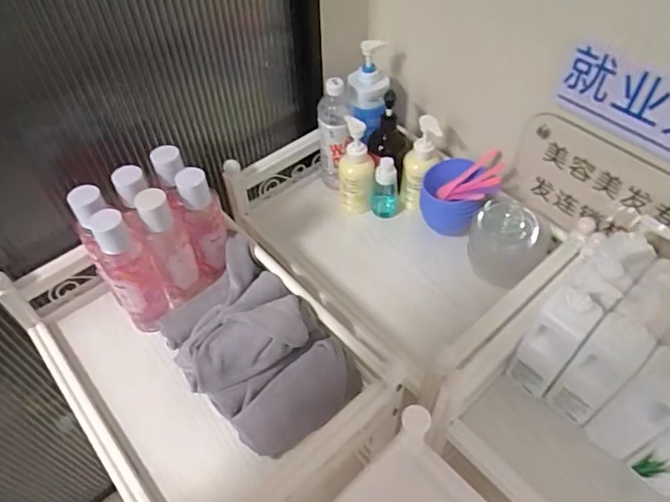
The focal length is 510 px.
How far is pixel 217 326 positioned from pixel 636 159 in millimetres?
575

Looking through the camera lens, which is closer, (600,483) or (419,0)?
(600,483)

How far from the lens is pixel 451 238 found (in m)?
0.852

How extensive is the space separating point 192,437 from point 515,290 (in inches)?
19.32

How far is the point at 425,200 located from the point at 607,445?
0.425m

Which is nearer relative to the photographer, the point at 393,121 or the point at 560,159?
the point at 560,159

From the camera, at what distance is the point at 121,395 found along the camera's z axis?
0.744 metres

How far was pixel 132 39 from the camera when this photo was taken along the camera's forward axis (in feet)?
2.323

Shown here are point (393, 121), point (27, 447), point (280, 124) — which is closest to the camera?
point (393, 121)

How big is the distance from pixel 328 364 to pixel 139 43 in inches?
20.47

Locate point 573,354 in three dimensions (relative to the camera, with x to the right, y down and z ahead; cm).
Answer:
(27.9, 12.1, 59.4)

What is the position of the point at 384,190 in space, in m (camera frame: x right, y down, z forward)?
(0.087, -0.105, 0.885)

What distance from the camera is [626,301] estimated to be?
1.935ft

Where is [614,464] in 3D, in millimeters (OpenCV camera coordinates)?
(357, 273, 646)

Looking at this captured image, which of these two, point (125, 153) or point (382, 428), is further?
point (125, 153)

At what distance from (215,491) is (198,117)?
592 mm

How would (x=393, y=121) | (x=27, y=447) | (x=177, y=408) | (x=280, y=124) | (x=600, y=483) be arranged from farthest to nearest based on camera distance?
(x=27, y=447) → (x=280, y=124) → (x=393, y=121) → (x=177, y=408) → (x=600, y=483)

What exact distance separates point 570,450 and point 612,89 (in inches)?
18.30

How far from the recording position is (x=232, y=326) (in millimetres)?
672

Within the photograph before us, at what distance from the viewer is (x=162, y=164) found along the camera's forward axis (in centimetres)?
69.9

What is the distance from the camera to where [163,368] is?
777 mm

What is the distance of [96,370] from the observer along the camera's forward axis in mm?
764

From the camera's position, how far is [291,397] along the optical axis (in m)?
0.651
